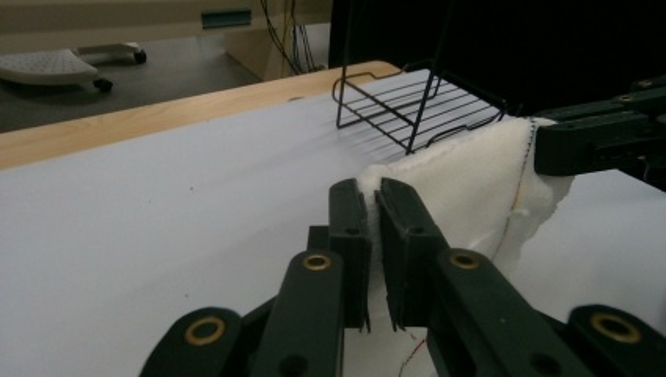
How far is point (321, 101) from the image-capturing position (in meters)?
0.467

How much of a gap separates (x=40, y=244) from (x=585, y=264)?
1.455ft

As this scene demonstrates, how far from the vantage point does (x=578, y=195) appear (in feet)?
1.260

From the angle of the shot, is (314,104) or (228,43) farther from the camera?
(228,43)

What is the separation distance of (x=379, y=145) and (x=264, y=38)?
1475 millimetres

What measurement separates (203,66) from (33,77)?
2.381ft

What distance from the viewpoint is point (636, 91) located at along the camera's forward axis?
0.563ft

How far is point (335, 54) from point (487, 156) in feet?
5.165

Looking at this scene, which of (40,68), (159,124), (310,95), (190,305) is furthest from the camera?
(40,68)

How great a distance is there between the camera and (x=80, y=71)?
1431 mm

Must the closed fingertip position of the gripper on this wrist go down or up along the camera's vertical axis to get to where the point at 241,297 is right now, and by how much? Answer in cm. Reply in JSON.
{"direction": "down", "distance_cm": 6.8}

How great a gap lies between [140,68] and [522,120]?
1.996m

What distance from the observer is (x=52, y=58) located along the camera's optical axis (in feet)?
4.765

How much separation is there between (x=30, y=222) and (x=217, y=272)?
15.0cm

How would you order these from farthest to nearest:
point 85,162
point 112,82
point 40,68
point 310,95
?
1. point 112,82
2. point 40,68
3. point 310,95
4. point 85,162

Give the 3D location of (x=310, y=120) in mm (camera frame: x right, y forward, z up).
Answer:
(-29, 425, 86)

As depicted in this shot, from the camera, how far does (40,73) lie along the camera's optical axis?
1.368 metres

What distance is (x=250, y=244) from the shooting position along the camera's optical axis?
0.887 feet

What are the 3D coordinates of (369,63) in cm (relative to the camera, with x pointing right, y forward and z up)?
(6.7, 63.0, 23.2)

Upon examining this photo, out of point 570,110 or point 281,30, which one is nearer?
point 570,110

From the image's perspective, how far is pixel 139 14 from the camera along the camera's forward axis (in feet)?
3.874

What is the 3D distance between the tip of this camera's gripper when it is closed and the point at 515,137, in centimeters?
8.3

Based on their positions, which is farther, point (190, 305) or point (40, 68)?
point (40, 68)

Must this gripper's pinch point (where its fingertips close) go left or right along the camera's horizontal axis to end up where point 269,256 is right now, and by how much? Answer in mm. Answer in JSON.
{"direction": "left", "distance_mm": 59}

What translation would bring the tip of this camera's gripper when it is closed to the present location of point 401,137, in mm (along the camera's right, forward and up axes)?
(75, 313, 72)

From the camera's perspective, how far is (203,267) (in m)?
0.248

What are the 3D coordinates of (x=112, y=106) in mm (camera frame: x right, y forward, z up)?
(-949, 1452, 356)
